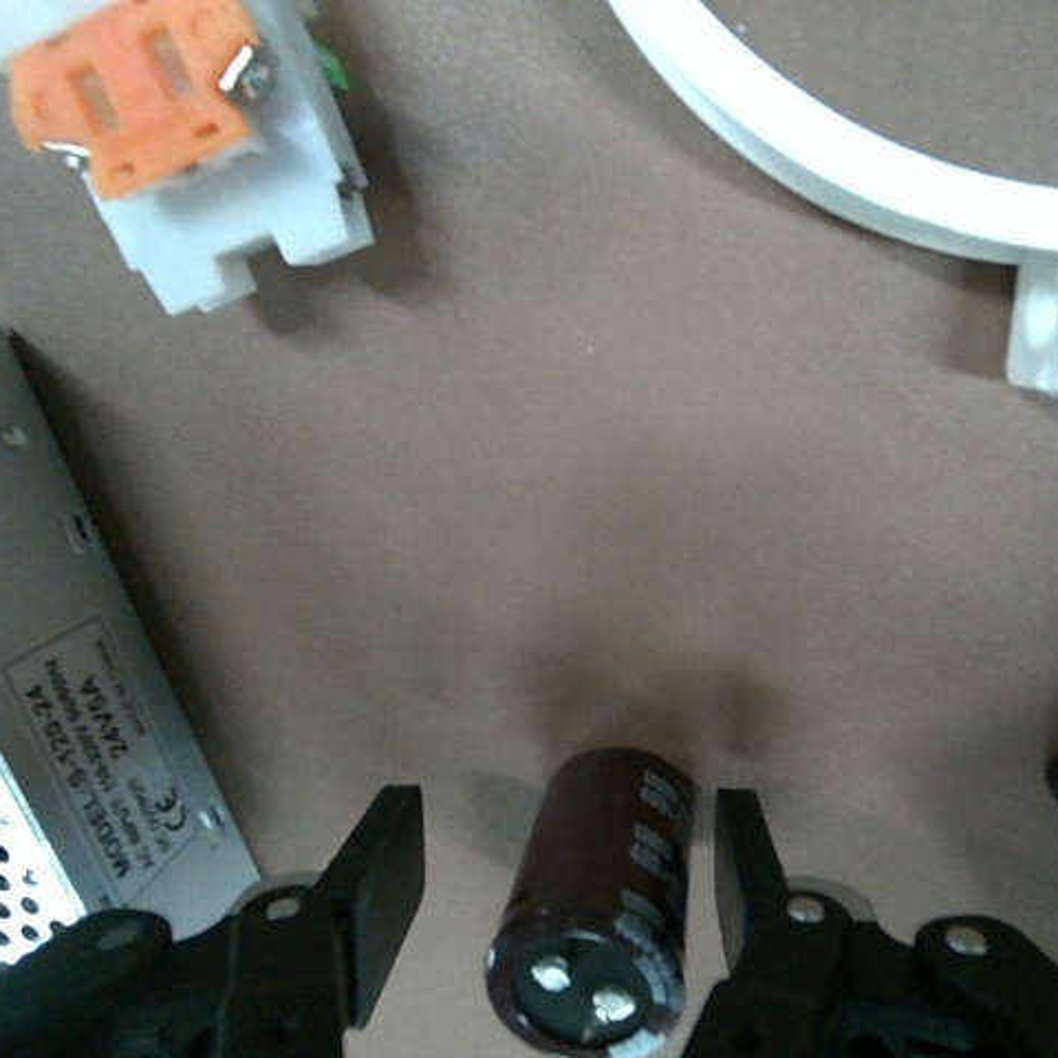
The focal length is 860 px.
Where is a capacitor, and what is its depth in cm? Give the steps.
Pixel: (602, 893)
Edge pixels: (509, 898), (685, 907)
Apparent span = sqrt((685 - 509)^2 + (907 - 898)^2) = 176 px
Actual span: about 2.7 cm
Distance from the camera = focal length * actual span / apparent span = 860 * 2.7 / 176 = 13.2 cm
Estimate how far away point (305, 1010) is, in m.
0.087
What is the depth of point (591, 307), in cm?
13.6
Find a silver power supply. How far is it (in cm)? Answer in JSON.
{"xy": [18, 730], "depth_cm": 13.4}
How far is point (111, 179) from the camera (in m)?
0.112
